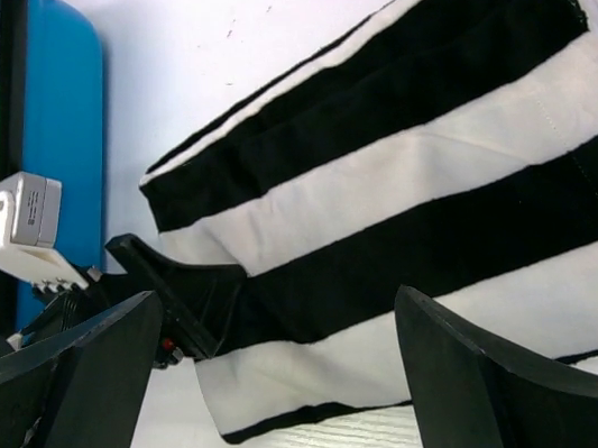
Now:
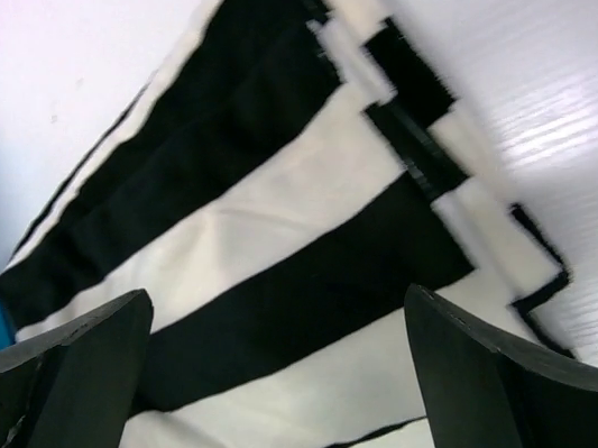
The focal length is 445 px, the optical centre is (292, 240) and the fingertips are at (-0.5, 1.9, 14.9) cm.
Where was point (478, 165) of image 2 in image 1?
out of view
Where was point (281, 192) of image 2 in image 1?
[491, 125]
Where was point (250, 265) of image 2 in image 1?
[451, 185]
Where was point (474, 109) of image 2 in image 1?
out of view
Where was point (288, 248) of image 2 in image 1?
[492, 175]
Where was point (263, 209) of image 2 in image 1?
[470, 138]
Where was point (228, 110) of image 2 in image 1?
[449, 51]
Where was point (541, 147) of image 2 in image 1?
out of view
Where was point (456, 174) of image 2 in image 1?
out of view
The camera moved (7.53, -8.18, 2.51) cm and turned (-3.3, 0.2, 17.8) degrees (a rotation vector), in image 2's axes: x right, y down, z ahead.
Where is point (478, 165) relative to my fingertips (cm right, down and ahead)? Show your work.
Same point in image 1: out of view, so can't triangulate
Depth by eye ≈ 21.6 cm
Right of the camera = (x − centre x) × depth / focal length = (478 − 292) × 21.6 / 445 = 9.0 cm
Down from the camera = (y − centre y) × depth / focal length = (165 − 240) × 21.6 / 445 = -3.6 cm
Offset = (right, down, depth) − fingertips = (9.0, -3.6, 21.6) − (-0.5, 1.9, 14.9) = (9.5, -5.5, 6.7) cm
Would the fingertips close on that exact spot? no
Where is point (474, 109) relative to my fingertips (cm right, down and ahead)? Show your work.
Same point in image 1: out of view, so can't triangulate
Depth by eye ≈ 22.0 cm
Right of the camera = (x − centre x) × depth / focal length = (474 − 292) × 22.0 / 445 = 9.0 cm
Down from the camera = (y − centre y) × depth / focal length = (109 − 240) × 22.0 / 445 = -6.5 cm
Offset = (right, down, depth) − fingertips = (9.0, -6.5, 22.0) − (-0.5, 1.9, 14.9) = (9.5, -8.4, 7.1) cm
Would the fingertips close on that exact spot? no
